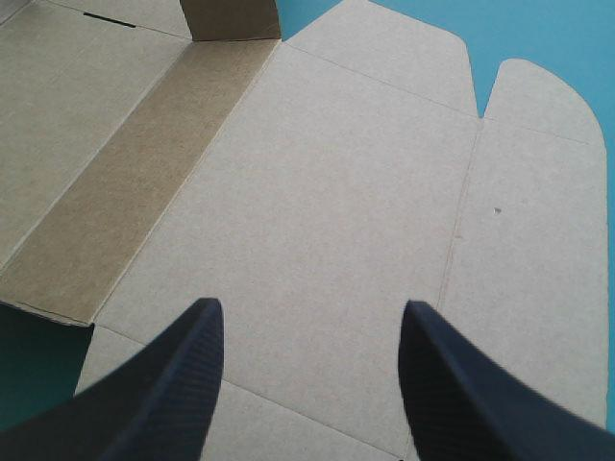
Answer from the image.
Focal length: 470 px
(1) Tell me if the surface at 231,327 is nearer to the camera than 7.1 inches.
A) No
B) Yes
Solution: A
(2) What's the z-distance of the surface at 90,338 from the camera?
A) 11 inches
B) 7 inches
Solution: A
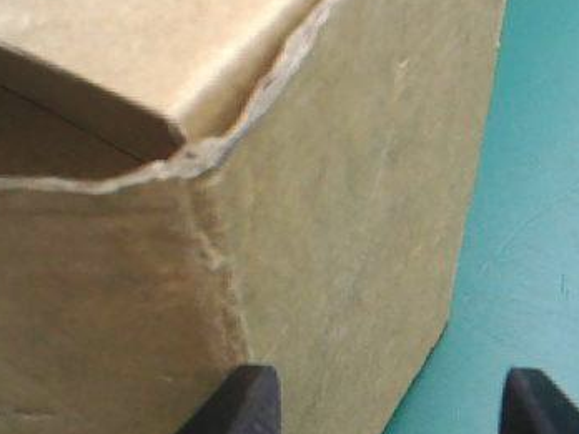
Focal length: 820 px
(3) Tell me if the surface at 504,160 is nearer to the camera than 17 inches.
A) Yes
B) No
Solution: A
(4) What's the z-distance of the surface at 208,305 from the camera?
A) 4 inches
B) 8 inches
C) 2 inches
D) 1 inch
Solution: A
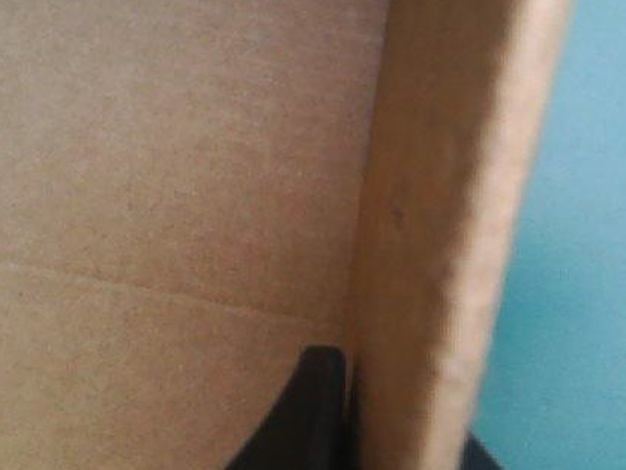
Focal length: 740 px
(5) Tell me if the surface at 565,350 is nearer to the camera than 10 inches.
A) Yes
B) No
Solution: A
(6) What's the z-distance of the surface at 578,325 from the camera?
A) 7 inches
B) 2 inches
C) 4 inches
Solution: A
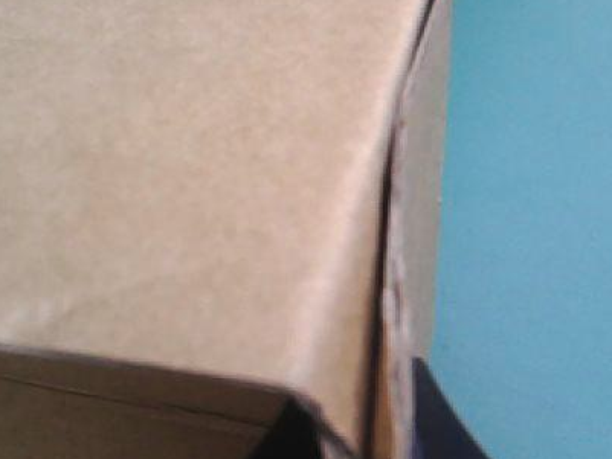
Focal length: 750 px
(7) Tell me if the surface at 80,171 is nearer to the camera than 8 inches.
A) No
B) Yes
Solution: B
(8) What's the z-distance of the surface at 525,189 from the camera?
A) 51 inches
B) 7 inches
C) 14 inches
D) 26 inches
Solution: C
